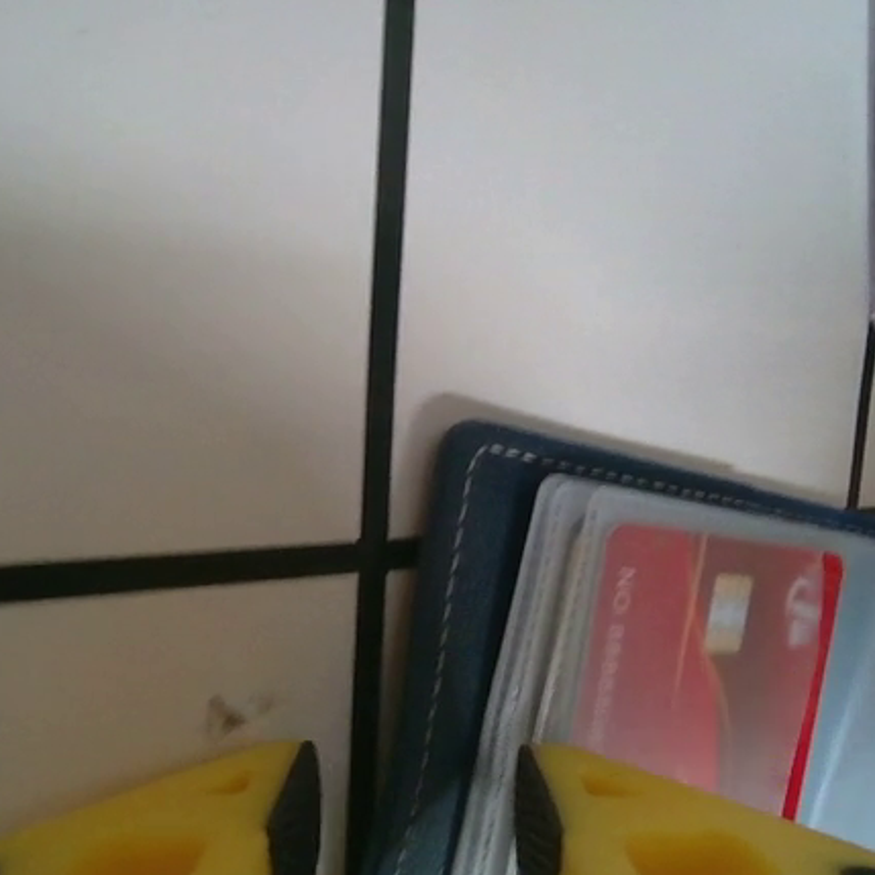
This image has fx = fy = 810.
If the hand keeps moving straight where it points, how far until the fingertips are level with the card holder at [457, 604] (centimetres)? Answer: 1.0 centimetres
